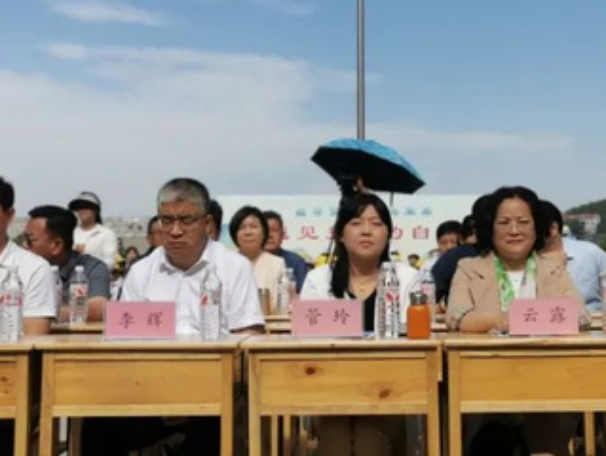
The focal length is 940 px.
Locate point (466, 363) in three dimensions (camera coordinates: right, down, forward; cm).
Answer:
(53, 43, 301)

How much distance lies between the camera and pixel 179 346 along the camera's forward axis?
307 centimetres

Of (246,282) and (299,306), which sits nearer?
(299,306)

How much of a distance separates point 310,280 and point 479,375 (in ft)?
4.18

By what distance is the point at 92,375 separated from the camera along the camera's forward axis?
309 cm

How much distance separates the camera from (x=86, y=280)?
5213 millimetres

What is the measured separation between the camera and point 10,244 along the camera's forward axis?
3720mm

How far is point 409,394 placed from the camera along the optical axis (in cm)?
302

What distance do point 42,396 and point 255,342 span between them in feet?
2.29

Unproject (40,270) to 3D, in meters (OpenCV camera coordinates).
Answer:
(-0.98, 0.16, 3.63)

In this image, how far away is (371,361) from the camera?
9.94 feet

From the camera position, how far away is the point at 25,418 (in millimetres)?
3121

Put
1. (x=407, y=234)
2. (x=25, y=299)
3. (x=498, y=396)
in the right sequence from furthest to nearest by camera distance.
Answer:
1. (x=407, y=234)
2. (x=25, y=299)
3. (x=498, y=396)

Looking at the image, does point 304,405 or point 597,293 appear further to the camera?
point 597,293

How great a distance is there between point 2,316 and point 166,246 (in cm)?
70

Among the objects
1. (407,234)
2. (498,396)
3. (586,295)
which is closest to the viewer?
(498,396)

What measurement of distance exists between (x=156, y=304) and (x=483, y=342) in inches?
42.2

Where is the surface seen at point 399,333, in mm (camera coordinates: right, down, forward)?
(338, 363, 3253)

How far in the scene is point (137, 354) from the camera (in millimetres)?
3074

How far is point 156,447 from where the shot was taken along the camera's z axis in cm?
387

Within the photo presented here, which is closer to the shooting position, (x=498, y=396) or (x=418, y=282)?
(x=498, y=396)

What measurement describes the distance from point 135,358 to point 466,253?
6.78ft

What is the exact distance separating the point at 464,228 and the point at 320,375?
13.6 feet
